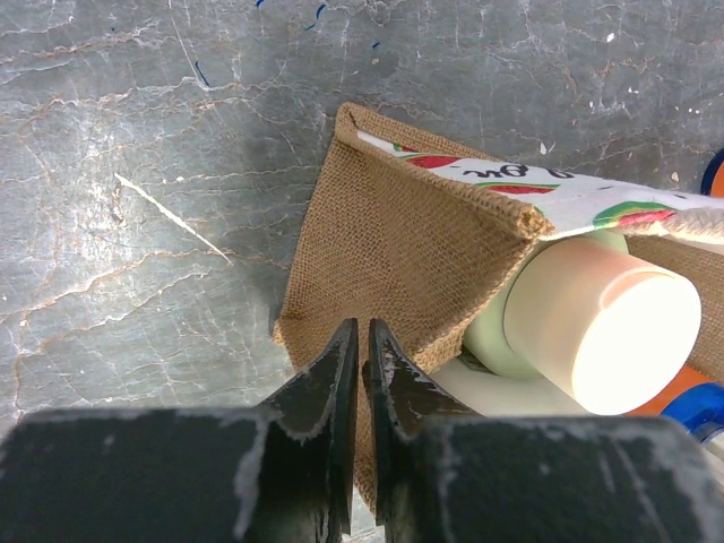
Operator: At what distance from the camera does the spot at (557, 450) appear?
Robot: Somewhere near 1.3 inches.
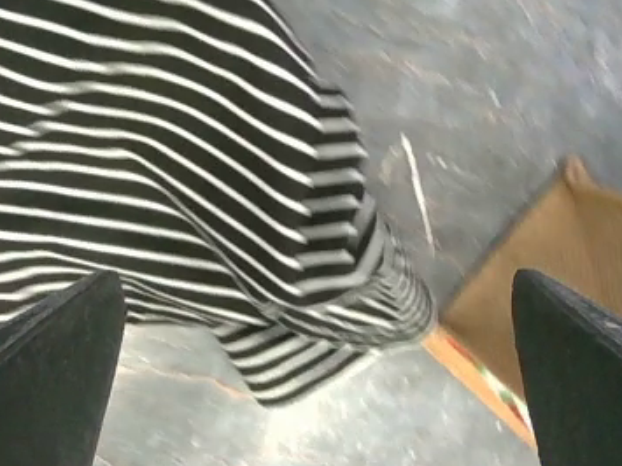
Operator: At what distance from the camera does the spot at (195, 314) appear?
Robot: Somewhere near 12.1 inches.
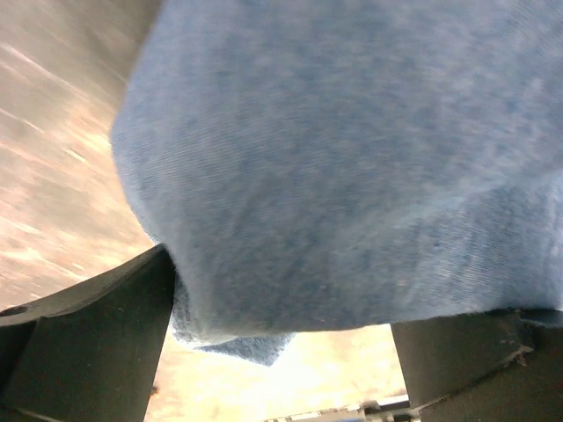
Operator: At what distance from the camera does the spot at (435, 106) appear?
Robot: Somewhere near 3.2 inches.
